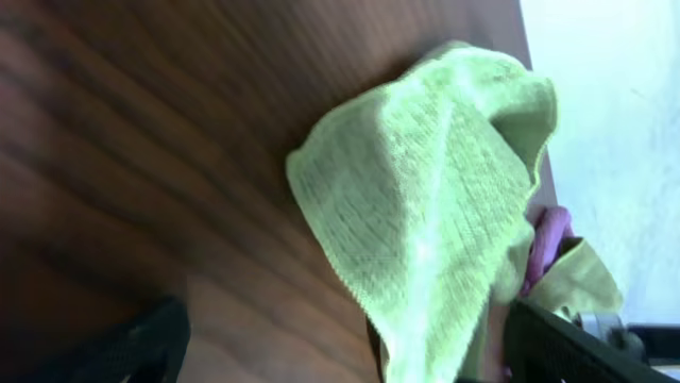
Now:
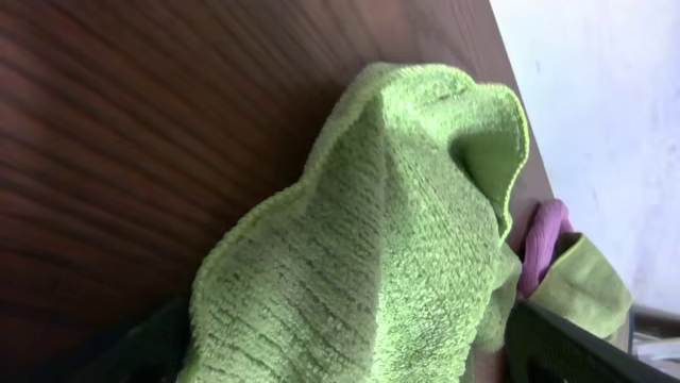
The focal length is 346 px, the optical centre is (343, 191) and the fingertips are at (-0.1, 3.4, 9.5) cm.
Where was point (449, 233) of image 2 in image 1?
[495, 170]
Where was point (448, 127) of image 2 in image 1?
[492, 105]
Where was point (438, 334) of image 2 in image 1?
[477, 246]
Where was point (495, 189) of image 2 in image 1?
[527, 154]
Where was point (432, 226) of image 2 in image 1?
[482, 162]
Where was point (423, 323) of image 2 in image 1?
[466, 238]
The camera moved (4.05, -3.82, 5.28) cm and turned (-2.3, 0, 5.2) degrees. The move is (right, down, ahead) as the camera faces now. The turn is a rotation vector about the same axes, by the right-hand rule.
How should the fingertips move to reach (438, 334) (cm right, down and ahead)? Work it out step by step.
Match in image 1: (477, 246)
Lens distortion: small
Without the rotation = (477, 246) rotated by (2.3, 0, -5.2) degrees = (480, 220)
Parallax in y = 220 - 334 = -114 px
Pixels from centre = 220 - 191 = 29 px
Depth = (focal length * move down - pixels from centre * move ahead) / parallax = (346 * (-3.82) - 29 * 5.28) / (-114) = (-1321.72 - 153.12) / (-114) = -1474.84 / (-114) = 12.9 cm
Right of the camera = (x - centre x) * depth / focal length = (438 - 343) * 12.9 / 346 = 3.5 cm
Down from the camera = (y - centre y) * depth / focal length = (334 - 191) * 12.9 / 346 = 5.3 cm
From the fingertips = (right, down, depth) - fingertips = (3.5, 5.3, 12.9) - (-0.1, 3.4, 9.5) = (3.6, 1.9, 3.4) cm
If I closed now, would that point be between the fingertips? no
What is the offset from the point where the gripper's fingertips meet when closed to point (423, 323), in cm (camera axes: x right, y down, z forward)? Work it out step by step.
Match in image 1: (466, 238)
Lens distortion: small
Without the rotation = (466, 238) rotated by (2.3, 0, -5.2) degrees = (469, 213)
Parallax in y = 213 - 323 = -110 px
Pixels from centre = 213 - 191 = 22 px
Depth = (focal length * move down - pixels from centre * move ahead) / parallax = (346 * (-3.82) - 22 * 5.28) / (-110) = (-1321.72 - 116.16) / (-110) = -1437.88 / (-110) = 13.1 cm
Right of the camera = (x - centre x) * depth / focal length = (423 - 343) * 13.1 / 346 = 3.0 cm
Down from the camera = (y - centre y) * depth / focal length = (323 - 191) * 13.1 / 346 = 5.0 cm
From the fingertips = (right, down, depth) - fingertips = (3.0, 5.0, 13.1) - (-0.1, 3.4, 9.5) = (3.1, 1.6, 3.6) cm
If I closed now, would that point be between the fingertips? no
